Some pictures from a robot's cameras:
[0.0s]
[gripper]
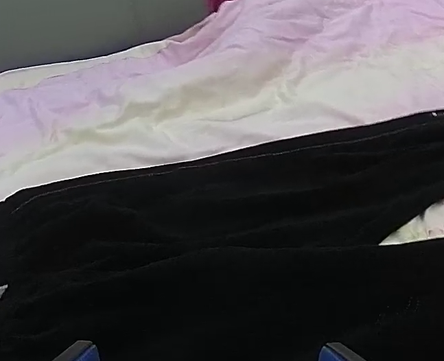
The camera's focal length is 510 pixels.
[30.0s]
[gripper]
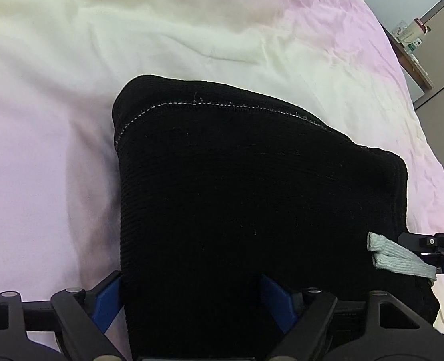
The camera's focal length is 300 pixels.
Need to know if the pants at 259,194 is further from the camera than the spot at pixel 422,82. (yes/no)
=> no
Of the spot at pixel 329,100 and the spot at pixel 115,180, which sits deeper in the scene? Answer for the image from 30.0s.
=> spot at pixel 329,100
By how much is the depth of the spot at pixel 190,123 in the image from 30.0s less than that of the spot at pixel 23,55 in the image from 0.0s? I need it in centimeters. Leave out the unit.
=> 106.5
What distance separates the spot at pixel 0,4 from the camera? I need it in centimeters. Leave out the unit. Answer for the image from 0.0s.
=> 120.2
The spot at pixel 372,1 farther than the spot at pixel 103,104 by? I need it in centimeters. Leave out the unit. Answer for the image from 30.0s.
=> 103.5
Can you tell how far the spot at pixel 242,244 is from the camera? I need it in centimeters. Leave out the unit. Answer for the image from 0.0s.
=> 55.8
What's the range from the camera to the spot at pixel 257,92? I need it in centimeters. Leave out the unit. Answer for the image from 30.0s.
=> 29.5
